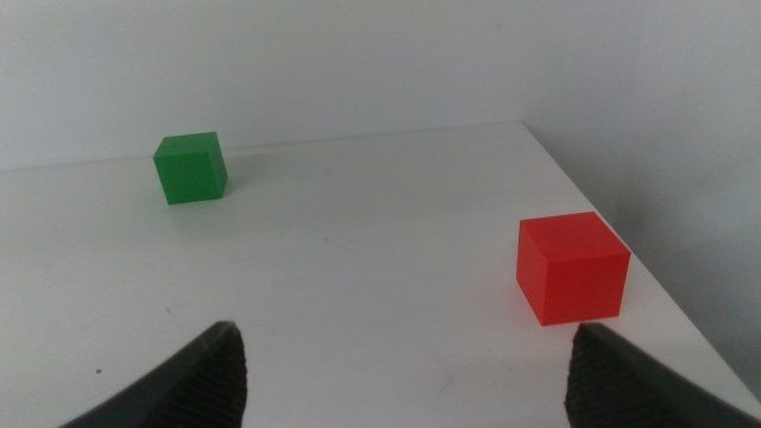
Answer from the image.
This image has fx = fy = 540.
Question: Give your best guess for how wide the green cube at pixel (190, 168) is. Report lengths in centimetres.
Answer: I'd estimate 6.1 cm.

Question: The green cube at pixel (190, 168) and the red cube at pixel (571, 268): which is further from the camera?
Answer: The green cube is further.

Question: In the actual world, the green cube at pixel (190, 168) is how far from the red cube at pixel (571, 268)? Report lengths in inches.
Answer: ~13.9 in

